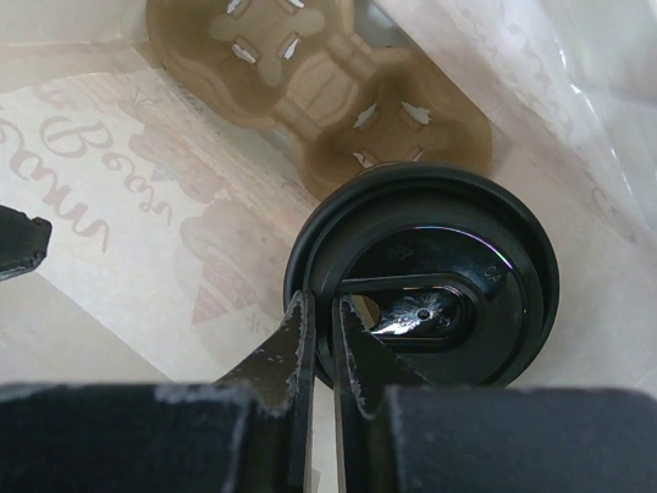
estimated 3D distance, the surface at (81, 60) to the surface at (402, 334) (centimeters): 18.7
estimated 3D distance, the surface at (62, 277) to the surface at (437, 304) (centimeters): 11.3
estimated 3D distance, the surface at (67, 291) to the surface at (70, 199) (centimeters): 3.9
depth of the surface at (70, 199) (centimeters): 16.1
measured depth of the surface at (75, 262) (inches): 5.8
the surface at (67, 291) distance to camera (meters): 0.138
